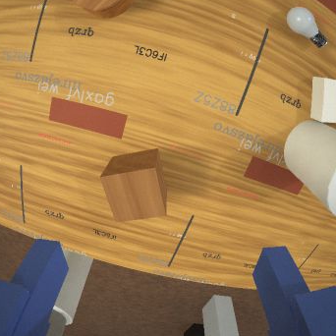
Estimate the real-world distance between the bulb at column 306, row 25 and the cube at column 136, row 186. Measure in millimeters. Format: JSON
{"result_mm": 198}
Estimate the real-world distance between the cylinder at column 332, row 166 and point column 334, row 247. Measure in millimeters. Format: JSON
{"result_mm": 233}
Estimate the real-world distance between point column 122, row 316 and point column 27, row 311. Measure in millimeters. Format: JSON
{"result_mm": 2197}
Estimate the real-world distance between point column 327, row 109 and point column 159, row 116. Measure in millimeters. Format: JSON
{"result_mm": 159}
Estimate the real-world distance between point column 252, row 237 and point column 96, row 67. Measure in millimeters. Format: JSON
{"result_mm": 254}
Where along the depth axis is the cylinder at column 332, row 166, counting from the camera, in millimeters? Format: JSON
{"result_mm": 132}
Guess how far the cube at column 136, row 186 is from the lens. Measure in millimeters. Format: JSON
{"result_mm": 174}
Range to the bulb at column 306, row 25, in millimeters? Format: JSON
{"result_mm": 136}
